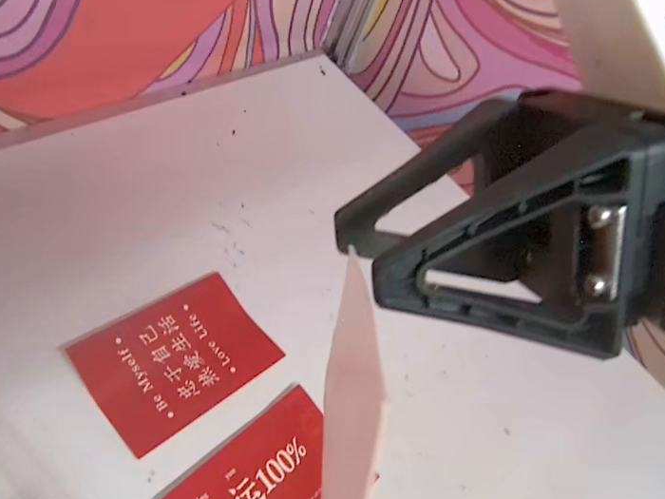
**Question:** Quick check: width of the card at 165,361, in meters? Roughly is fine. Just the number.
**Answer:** 0.09

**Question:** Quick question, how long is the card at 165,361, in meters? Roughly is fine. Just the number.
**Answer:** 0.14

